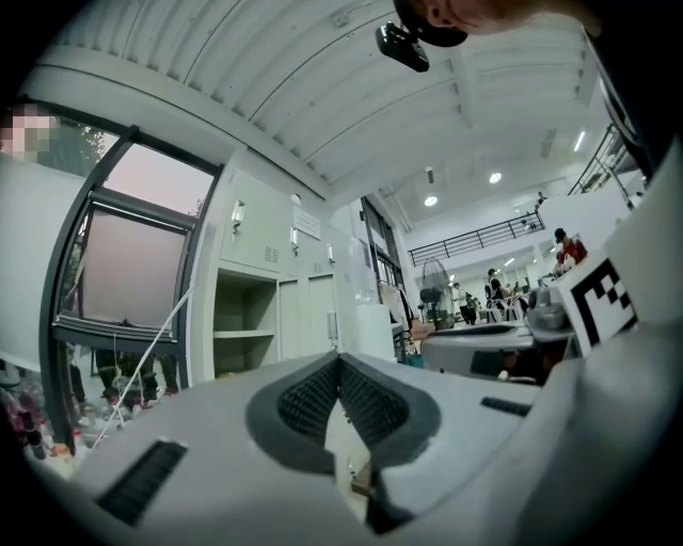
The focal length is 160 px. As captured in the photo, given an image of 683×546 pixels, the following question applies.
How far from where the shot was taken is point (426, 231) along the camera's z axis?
606.9 centimetres

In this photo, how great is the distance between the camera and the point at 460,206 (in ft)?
17.215

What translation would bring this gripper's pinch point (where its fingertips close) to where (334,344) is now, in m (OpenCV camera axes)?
(-0.028, 0.198, 0.422)

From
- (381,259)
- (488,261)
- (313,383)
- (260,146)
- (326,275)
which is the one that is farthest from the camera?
(488,261)

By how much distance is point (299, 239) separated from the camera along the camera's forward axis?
0.817 meters

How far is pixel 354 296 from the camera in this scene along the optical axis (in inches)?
44.77

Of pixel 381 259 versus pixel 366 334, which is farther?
pixel 381 259

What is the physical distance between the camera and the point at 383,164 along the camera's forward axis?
156.0 centimetres

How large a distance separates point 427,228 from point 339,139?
5909 millimetres

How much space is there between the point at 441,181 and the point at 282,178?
510.1 cm

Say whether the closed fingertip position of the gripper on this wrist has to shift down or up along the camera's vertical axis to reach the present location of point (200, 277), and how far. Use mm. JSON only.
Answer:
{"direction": "up", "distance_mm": 33}

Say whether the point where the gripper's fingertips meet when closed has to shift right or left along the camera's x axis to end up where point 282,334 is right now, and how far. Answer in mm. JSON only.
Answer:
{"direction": "left", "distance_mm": 239}

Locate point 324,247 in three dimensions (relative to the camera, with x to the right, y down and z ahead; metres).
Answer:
(-0.095, -0.155, 0.986)

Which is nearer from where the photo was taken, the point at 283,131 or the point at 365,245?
the point at 283,131

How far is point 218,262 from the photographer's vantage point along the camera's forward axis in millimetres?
464

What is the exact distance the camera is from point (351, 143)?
1432 millimetres

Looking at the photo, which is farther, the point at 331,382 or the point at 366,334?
the point at 366,334

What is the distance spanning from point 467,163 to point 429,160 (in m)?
4.116

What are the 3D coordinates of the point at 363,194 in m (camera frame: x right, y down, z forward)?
(0.284, -0.968, 1.861)

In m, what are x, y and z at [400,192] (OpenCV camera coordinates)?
(1.975, -2.641, 4.776)

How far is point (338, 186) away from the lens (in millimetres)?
1890

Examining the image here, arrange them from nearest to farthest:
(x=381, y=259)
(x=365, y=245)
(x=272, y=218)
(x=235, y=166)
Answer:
(x=272, y=218), (x=235, y=166), (x=365, y=245), (x=381, y=259)

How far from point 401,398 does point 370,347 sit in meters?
1.131

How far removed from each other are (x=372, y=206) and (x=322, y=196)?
3608mm

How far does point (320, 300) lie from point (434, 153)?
5.941ft

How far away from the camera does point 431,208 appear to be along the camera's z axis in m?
5.485

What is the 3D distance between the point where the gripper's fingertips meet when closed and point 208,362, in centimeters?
50.8
